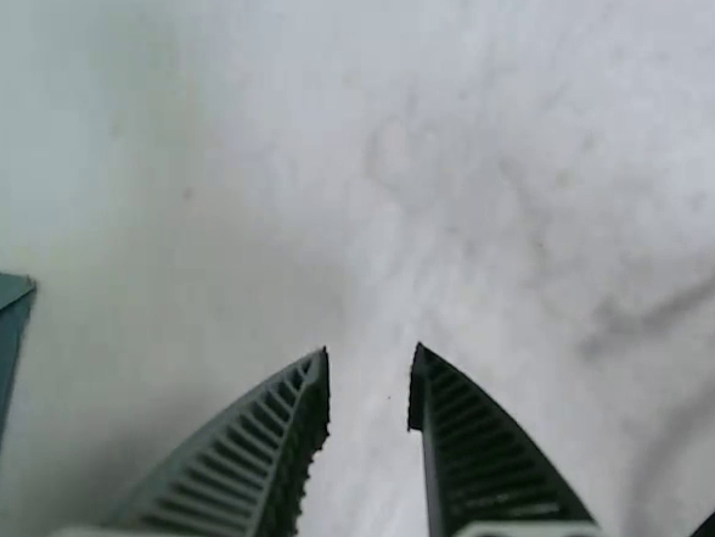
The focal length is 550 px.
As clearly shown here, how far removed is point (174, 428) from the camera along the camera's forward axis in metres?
0.16

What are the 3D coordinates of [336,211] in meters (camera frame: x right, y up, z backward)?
(-0.006, 0.016, -0.157)

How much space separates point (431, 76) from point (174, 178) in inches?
3.15

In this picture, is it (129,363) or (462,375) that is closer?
(462,375)

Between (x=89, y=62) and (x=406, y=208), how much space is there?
0.348 feet

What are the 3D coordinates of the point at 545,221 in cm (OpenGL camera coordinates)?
(5.1, 1.3, -15.2)

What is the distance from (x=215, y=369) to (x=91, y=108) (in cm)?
8.7

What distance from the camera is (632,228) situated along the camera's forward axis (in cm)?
15.1

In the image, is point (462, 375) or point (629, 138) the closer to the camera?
point (462, 375)

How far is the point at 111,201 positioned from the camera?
163mm

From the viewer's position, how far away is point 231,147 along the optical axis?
0.16 meters

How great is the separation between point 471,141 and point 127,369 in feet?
0.39

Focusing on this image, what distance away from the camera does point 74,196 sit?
164 mm

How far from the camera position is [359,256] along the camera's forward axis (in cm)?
15.6

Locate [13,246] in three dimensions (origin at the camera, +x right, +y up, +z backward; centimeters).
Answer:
(-10.2, 0.7, -16.4)

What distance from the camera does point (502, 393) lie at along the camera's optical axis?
0.492 feet

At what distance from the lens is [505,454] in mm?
92

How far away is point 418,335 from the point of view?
0.15 m

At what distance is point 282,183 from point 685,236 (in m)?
0.11

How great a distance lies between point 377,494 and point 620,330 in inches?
3.08
